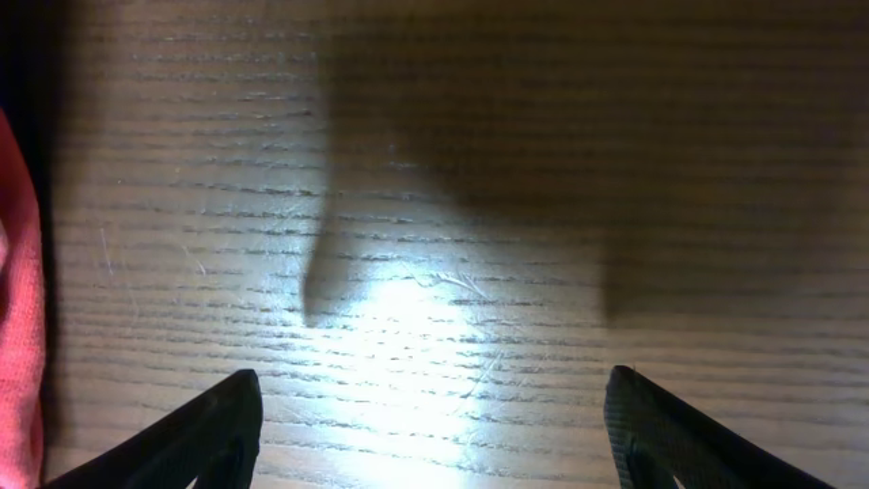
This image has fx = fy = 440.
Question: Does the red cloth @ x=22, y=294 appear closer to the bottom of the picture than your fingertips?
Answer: no

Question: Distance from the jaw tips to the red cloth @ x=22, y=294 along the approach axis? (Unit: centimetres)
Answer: 2.5

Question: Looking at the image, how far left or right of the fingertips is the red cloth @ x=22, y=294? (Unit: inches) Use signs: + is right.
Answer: -4.2

